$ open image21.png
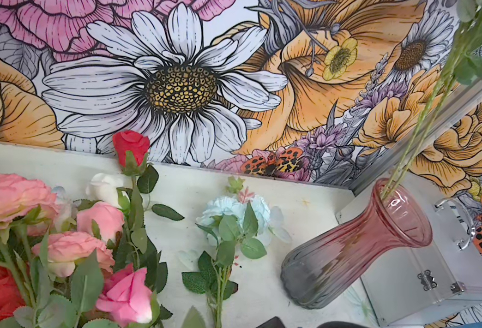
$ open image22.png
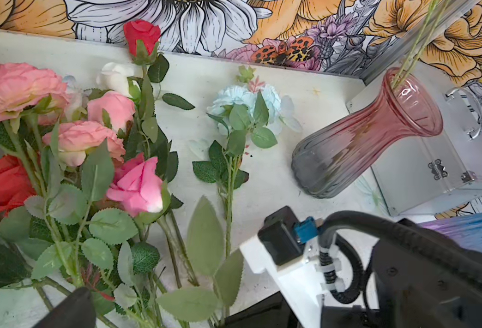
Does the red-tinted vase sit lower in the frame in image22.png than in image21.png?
No.

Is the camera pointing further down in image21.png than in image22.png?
No.

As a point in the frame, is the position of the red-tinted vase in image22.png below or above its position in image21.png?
Above.

